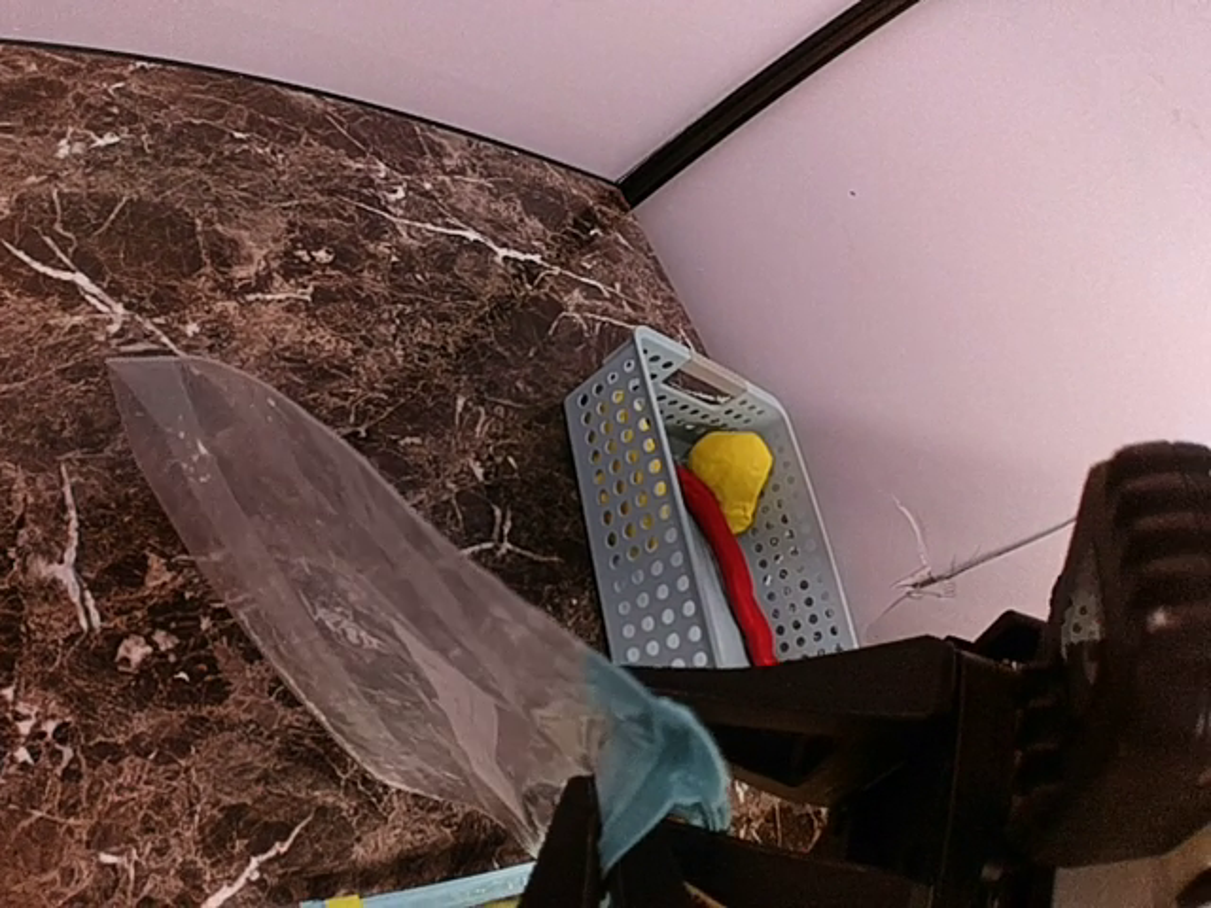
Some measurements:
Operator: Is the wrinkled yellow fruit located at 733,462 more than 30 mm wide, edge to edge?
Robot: yep
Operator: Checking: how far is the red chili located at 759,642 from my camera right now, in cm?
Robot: 49.0 cm
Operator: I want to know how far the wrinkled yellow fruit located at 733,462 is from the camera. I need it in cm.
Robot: 51.3 cm
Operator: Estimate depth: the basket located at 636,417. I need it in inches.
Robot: 16.0 in
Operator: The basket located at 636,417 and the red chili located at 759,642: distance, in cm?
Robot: 21.8 cm
